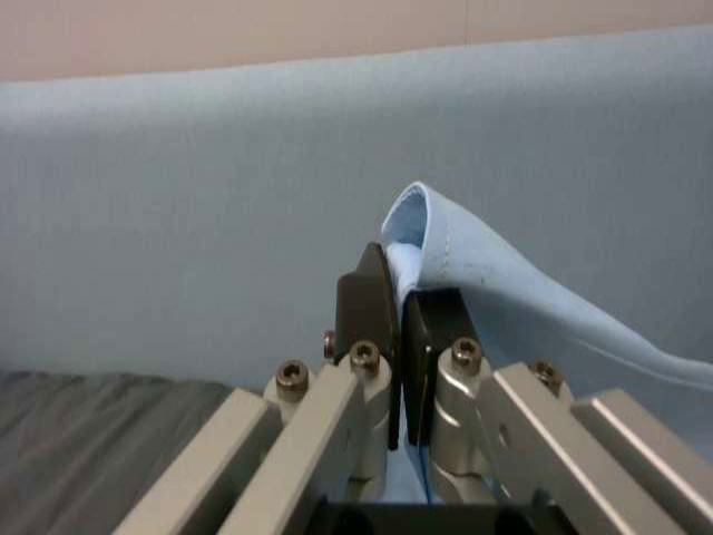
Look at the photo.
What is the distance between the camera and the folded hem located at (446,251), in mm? about 110 millimetres
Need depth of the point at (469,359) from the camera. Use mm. about 88 millimetres
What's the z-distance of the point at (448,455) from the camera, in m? about 0.094 metres
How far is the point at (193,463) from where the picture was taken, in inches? about 2.5 inches
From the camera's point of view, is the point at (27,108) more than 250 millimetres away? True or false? true
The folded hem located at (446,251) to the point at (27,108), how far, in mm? about 688 millimetres
